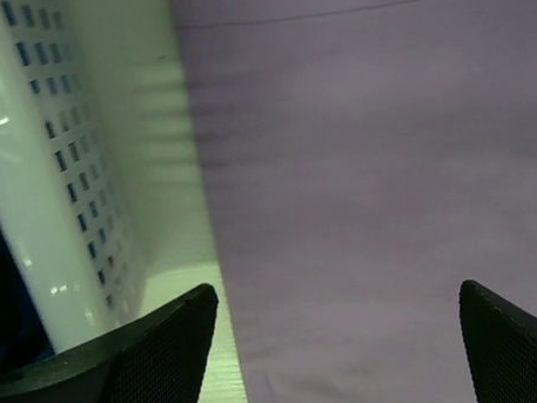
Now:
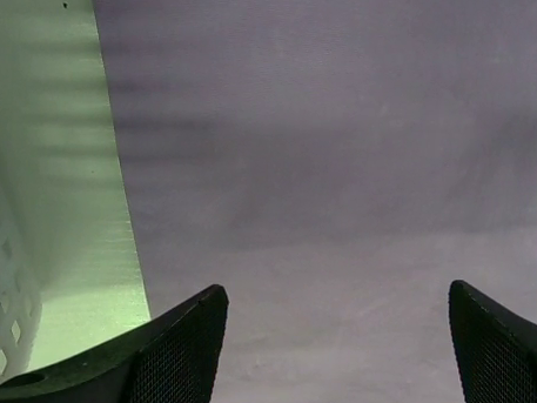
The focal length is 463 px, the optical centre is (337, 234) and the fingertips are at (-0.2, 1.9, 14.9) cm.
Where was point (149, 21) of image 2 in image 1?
[220, 64]
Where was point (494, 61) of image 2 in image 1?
[476, 71]
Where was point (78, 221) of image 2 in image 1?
[172, 214]
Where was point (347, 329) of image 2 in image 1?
[383, 297]
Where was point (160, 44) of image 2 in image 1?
[230, 79]
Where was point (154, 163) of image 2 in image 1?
[225, 167]
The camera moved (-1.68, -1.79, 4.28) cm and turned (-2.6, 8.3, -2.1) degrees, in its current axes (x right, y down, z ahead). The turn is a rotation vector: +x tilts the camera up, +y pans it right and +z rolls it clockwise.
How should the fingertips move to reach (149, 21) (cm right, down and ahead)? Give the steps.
Same point in image 1: (220, 64)
Lens distortion: small
Without the rotation = (220, 64) rotated by (2.6, -8.3, 2.1) degrees = (150, 25)
Shift in y = 25 − 21 = 4 px, too small to triangulate
Estimated depth ≈ 13.2 cm
Right of the camera = (x − centre x) × depth / focal length = (149 − 337) × 13.2 / 463 = -5.4 cm
Down from the camera = (y − centre y) × depth / focal length = (21 − 234) × 13.2 / 463 = -6.1 cm
Offset = (right, down, depth) − fingertips = (-5.4, -6.1, 13.2) − (-0.2, 1.9, 14.9) = (-5.2, -8.0, -1.7) cm
Between the fingers? no
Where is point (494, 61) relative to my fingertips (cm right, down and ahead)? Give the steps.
Same point in image 1: (476, 71)
Lens distortion: small
Without the rotation = (476, 71) rotated by (2.6, -8.3, 2.1) degrees = (413, 57)
Shift in x = 413 − 494 = -81 px
Pixels from centre = 413 − 337 = 76 px
Depth = (focal length × move right − pixels from centre × move ahead) / shift = (463 × (-1.68) − 76 × 4.28) / (-81) = (-777.84 − 325.28) / (-81) = -1103.12 / (-81) = 13.6 cm
Right of the camera = (x − centre x) × depth / focal length = (494 − 337) × 13.6 / 463 = 4.6 cm
Down from the camera = (y − centre y) × depth / focal length = (61 − 234) × 13.6 / 463 = -5.1 cm
Offset = (right, down, depth) − fingertips = (4.6, -5.1, 13.6) − (-0.2, 1.9, 14.9) = (4.8, -7.0, -1.3) cm
Between the fingers? no
